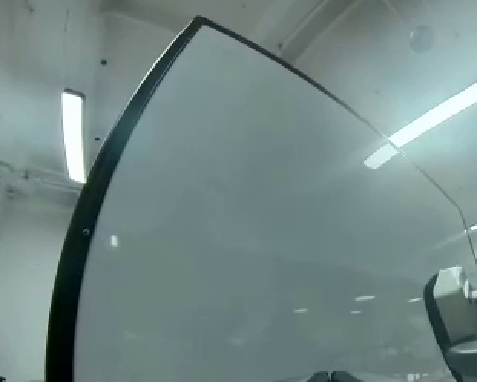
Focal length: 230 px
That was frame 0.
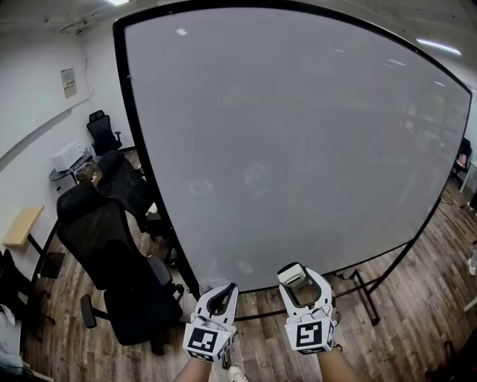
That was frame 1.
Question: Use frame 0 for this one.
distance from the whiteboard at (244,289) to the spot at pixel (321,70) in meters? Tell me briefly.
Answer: The distance is about 2.91 m.

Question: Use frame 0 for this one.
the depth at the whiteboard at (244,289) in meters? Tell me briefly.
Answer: 0.22 m.

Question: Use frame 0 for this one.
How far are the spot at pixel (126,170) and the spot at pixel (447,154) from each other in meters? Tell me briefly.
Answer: It's about 3.91 m.

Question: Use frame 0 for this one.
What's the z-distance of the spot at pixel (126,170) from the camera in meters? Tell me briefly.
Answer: Looks like 0.25 m.

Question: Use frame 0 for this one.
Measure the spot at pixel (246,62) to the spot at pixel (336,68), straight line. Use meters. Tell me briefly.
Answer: About 2.54 m, straight-line.

